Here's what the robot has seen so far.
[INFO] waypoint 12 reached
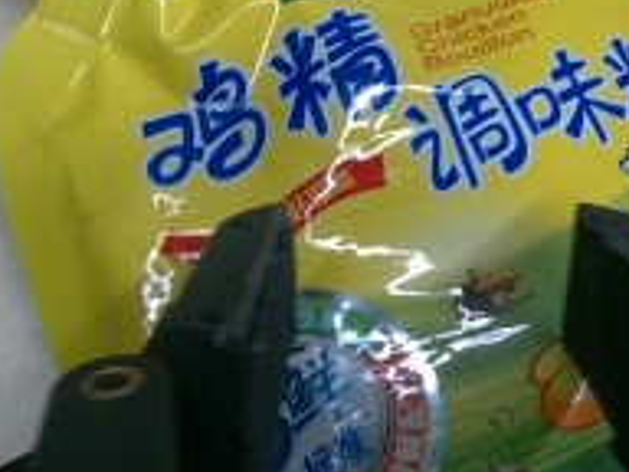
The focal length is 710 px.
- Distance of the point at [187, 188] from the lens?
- approx. 126 mm
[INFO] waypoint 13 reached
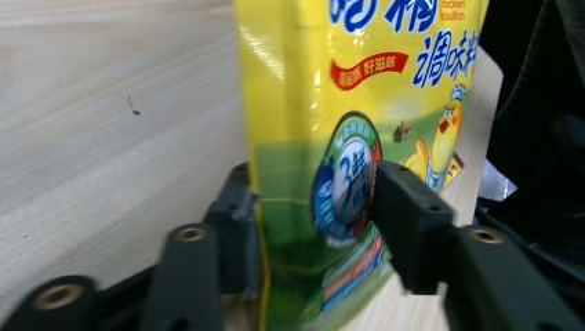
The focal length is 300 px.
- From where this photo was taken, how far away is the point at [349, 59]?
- approx. 89 mm
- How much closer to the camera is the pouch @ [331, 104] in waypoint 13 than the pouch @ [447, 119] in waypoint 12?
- 35 mm
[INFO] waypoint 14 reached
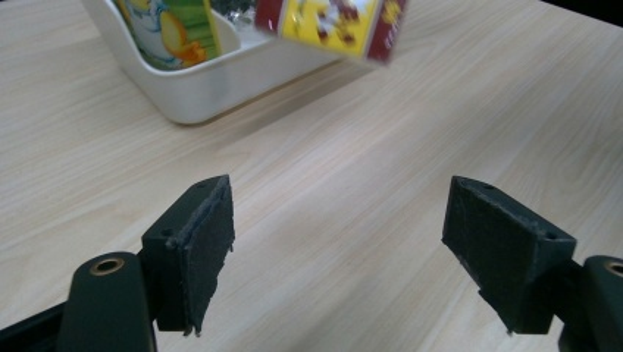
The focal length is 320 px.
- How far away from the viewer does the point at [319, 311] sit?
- approx. 159 mm
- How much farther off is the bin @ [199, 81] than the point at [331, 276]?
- approx. 34 mm
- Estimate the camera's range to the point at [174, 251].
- approx. 65 mm
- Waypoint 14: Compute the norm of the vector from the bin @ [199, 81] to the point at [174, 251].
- approx. 165 mm
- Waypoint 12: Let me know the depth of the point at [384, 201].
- approx. 121 mm
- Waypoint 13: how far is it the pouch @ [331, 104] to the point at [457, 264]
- approx. 52 mm
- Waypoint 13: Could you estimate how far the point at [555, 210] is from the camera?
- approx. 440 mm
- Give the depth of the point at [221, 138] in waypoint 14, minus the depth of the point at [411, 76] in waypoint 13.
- 133 mm
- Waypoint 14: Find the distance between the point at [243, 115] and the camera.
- approx. 246 mm
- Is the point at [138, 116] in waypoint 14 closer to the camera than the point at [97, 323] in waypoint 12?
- no
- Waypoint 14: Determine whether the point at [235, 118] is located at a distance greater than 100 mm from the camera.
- yes
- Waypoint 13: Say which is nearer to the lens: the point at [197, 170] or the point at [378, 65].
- the point at [378, 65]
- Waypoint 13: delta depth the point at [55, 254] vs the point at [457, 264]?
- approx. 38 mm
